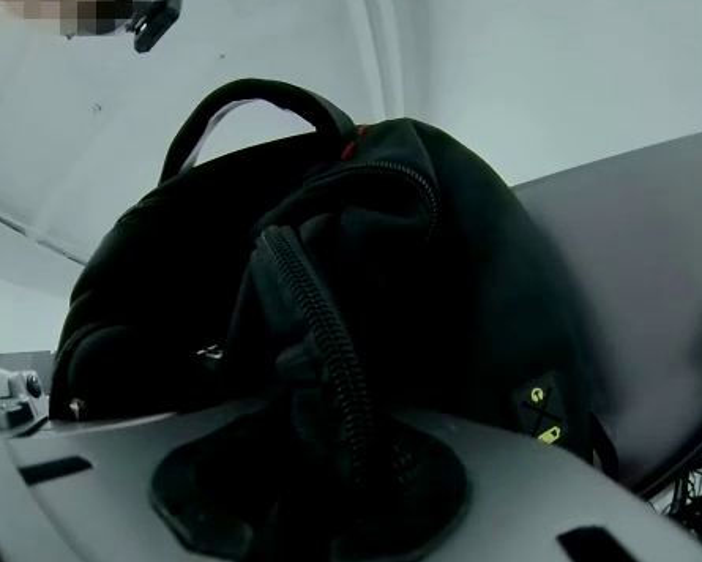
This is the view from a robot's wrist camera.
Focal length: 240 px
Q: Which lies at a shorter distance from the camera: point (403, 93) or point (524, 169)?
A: Point (524, 169)
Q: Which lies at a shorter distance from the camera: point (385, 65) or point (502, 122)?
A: Point (502, 122)
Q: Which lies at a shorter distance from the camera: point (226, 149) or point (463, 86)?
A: Point (463, 86)
